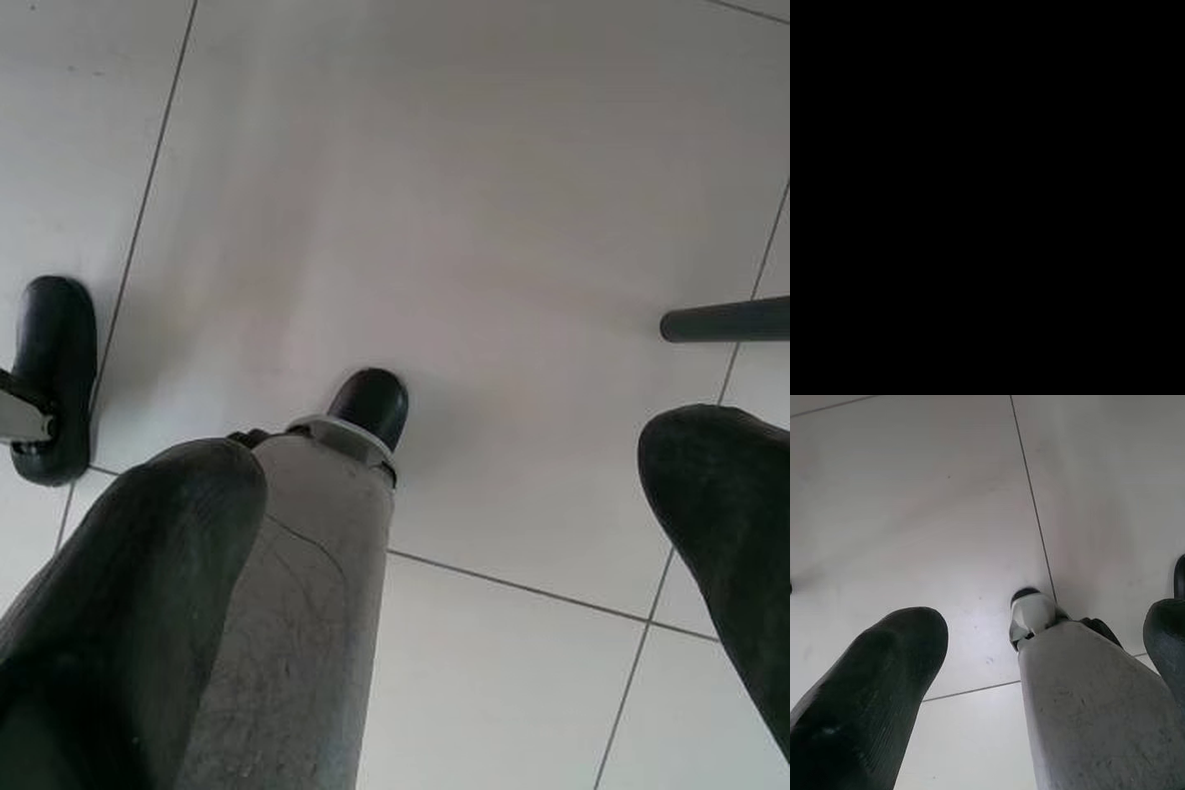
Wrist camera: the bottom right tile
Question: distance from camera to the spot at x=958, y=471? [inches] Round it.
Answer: The depth is 23 in.

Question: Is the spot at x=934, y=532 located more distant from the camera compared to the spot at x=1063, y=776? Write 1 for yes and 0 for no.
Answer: 1

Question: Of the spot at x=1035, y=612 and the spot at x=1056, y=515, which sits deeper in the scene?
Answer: The spot at x=1056, y=515 is further away.

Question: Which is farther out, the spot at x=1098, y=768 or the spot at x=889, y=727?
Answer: The spot at x=1098, y=768, by depth.

